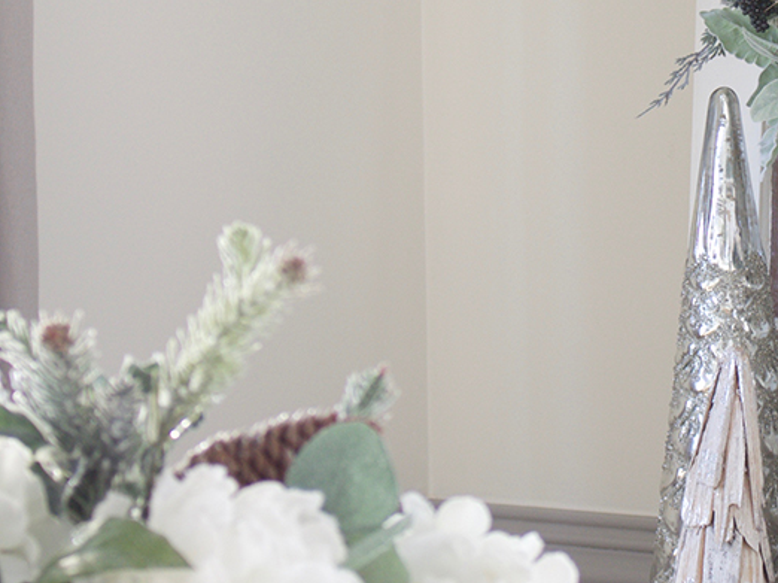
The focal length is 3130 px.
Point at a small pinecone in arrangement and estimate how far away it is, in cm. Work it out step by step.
Pixel: (263, 449)
Edge pixels: (187, 467), (342, 418)
Apparent size = √((342 - 187)² + (467 - 418)²) = 163 px
Physical size ≈ 5.6 cm
Depth = focal length × physical size / apparent size = 3130 × 5.6 / 163 = 107.5 cm
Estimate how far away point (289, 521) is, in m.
1.032
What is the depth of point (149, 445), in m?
1.065
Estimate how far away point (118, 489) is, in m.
1.060
